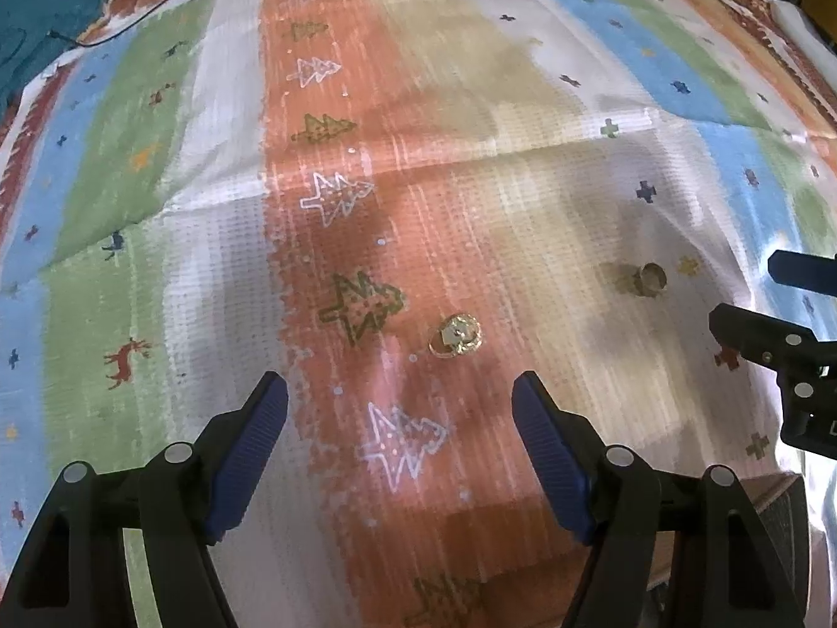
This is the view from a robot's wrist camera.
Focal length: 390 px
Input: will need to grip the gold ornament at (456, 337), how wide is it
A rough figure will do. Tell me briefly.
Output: Close to 25mm.
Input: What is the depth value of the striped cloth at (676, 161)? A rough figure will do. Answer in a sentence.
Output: I'd estimate 218mm.
